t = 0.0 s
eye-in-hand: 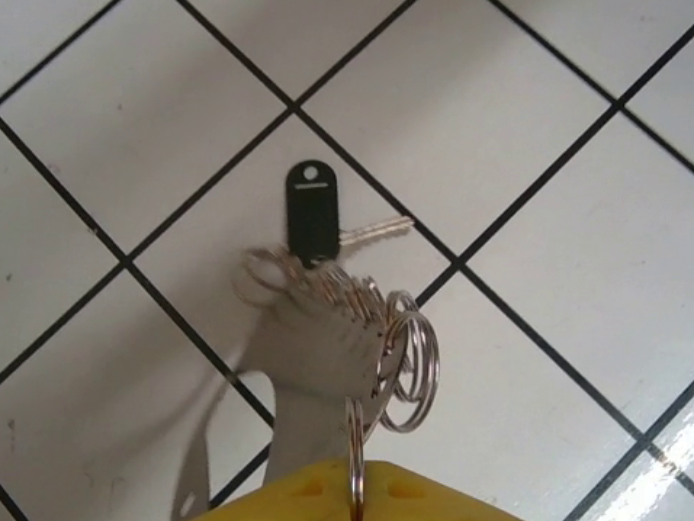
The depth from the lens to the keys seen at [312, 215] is 0.245 m.
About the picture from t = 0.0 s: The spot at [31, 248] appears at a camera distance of 0.249 m.
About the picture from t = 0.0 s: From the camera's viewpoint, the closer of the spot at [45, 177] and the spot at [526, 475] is the spot at [526, 475].
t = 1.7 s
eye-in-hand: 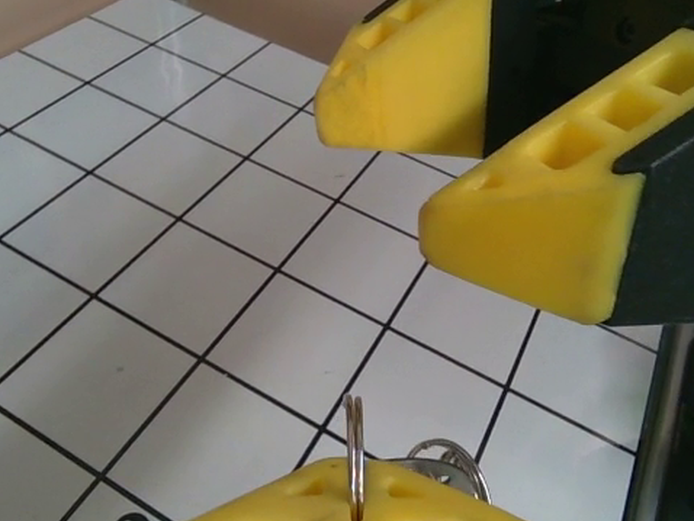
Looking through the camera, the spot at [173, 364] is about 0.400 m away.
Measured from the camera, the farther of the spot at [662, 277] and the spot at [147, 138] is the spot at [147, 138].
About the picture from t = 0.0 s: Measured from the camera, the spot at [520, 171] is 0.247 m away.
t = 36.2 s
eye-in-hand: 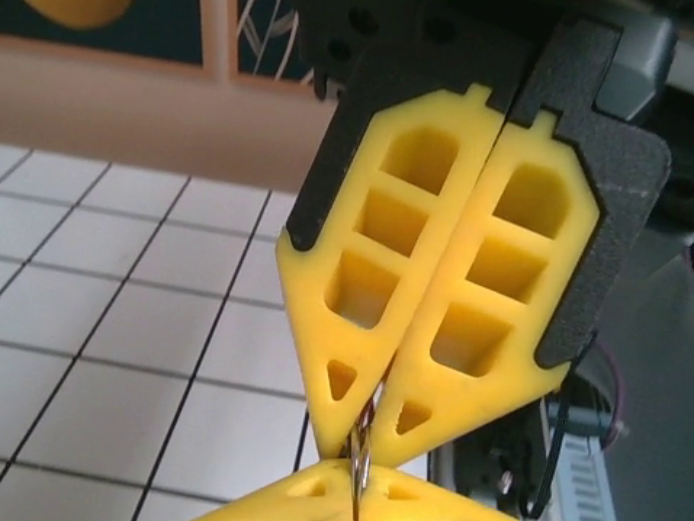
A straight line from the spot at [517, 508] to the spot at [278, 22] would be 0.544 m long.
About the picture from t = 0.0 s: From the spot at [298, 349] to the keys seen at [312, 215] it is 0.057 m.
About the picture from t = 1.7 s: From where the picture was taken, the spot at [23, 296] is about 0.421 m away.
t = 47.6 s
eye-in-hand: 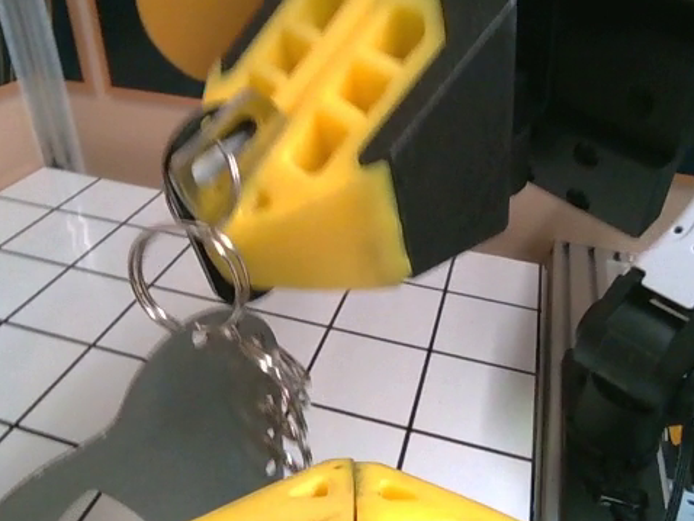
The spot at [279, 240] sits 0.106 m from the camera.
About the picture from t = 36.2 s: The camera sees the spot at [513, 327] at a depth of 0.091 m.
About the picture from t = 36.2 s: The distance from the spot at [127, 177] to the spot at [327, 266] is 0.655 m.
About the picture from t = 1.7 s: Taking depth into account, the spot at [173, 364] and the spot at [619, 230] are 0.354 m apart.
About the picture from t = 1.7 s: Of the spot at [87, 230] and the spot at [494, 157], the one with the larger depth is the spot at [87, 230].
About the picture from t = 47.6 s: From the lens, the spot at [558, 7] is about 0.115 m away.
